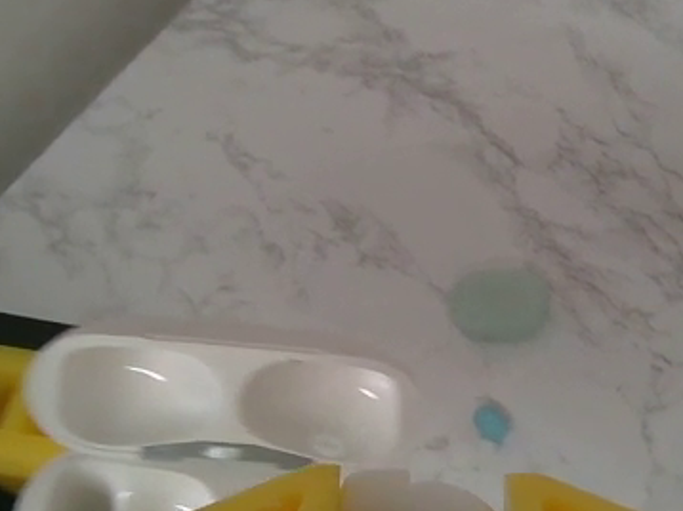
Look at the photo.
If the robot turned its wrist camera as little as possible so that the mint green pebble just slipped out of view, would it turn right or left?

left

Someone sees this photo directly on a screen. Which half, left or right, should they look at to find the mint green pebble?

right

If this photo were mirrored left to right, would the part of the open case at (201, 414) end up on the right half?

yes

